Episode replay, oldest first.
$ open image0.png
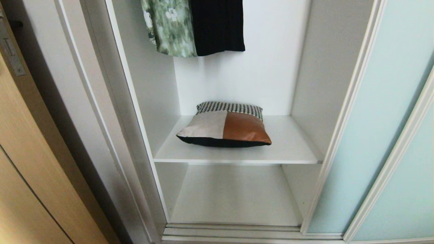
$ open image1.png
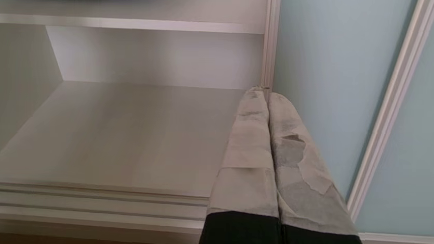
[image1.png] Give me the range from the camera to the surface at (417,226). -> 26.0in.
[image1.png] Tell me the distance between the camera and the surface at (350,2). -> 16.6in.
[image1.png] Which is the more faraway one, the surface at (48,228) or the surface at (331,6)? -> The surface at (48,228).
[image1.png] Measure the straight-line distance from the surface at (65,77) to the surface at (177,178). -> 23.2in.
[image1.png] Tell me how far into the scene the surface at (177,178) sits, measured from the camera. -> 33.0in.
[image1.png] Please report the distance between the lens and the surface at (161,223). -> 29.3in.
